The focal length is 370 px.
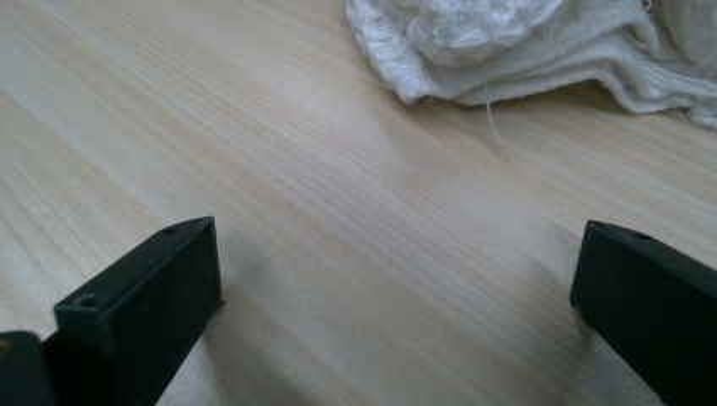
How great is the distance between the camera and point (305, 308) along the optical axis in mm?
95

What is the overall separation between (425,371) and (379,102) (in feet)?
0.28

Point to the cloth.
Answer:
(523, 43)

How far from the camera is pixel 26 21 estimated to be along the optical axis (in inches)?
5.79

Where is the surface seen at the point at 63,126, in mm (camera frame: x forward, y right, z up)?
(123, -99, 26)

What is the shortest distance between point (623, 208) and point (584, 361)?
4.8 centimetres

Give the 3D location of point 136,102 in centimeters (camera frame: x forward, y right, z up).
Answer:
(12.8, -7.7, 3.5)

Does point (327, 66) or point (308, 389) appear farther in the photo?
point (327, 66)

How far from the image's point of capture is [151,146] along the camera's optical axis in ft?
0.39

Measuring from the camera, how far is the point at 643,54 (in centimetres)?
11.2

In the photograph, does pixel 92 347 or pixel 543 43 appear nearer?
pixel 92 347

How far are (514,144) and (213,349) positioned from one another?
107 mm

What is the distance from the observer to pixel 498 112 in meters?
0.12

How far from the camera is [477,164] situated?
11.6 centimetres

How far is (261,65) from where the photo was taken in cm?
13.6

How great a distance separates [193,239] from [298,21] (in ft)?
0.36

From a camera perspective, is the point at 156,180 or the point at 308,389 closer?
the point at 308,389

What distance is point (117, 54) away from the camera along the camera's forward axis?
0.454ft
